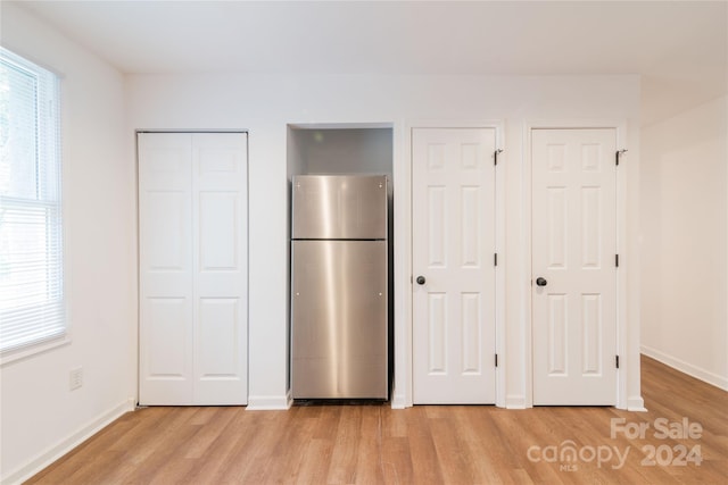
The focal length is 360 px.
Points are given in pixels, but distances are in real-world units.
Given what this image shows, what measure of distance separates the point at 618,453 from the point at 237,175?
10.0 feet

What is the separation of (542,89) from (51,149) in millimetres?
3278

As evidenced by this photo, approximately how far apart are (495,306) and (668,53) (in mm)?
2031

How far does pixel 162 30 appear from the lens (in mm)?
2105

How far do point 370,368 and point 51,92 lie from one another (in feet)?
8.85

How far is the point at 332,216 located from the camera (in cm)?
267

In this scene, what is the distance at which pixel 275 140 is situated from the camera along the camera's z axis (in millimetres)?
2693

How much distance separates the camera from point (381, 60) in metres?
2.45

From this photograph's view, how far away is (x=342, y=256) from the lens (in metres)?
2.68

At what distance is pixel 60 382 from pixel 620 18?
12.6ft

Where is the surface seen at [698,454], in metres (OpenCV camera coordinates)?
(1.95, 1.24, 2.08)

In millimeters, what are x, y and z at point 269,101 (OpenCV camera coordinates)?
(-714, -1060, 2686)

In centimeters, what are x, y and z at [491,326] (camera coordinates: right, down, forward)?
(97, 64, 270)

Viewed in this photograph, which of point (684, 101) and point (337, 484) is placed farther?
point (684, 101)

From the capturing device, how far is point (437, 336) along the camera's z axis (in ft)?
8.87

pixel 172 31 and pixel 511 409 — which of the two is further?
pixel 511 409

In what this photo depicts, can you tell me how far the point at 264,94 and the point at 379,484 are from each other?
104 inches

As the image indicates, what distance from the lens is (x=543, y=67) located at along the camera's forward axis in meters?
2.54

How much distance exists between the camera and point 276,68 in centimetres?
258

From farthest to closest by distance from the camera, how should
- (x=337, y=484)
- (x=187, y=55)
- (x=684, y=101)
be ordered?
(x=684, y=101) → (x=187, y=55) → (x=337, y=484)

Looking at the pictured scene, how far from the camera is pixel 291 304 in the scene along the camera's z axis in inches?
106

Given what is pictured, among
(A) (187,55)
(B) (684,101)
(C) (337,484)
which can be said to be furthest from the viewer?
(B) (684,101)
